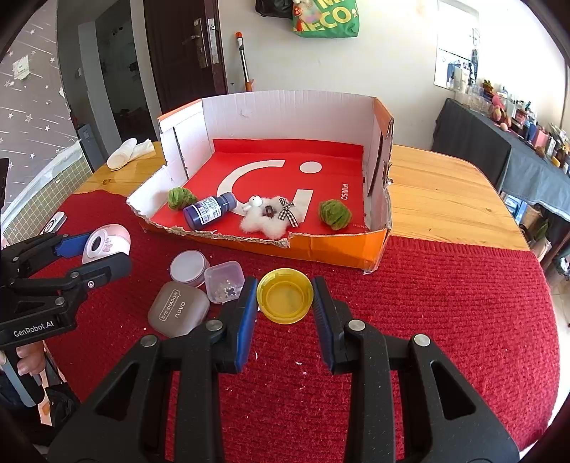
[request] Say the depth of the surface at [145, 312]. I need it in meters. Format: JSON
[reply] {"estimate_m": 0.172}
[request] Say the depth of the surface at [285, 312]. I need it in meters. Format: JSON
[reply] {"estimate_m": 0.115}
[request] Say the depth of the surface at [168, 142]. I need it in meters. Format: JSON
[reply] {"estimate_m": 0.286}
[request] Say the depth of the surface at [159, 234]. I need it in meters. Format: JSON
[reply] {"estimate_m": 0.248}
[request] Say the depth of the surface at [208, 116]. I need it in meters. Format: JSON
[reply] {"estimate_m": 0.345}
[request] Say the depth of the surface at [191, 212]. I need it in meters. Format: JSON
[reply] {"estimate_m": 0.236}
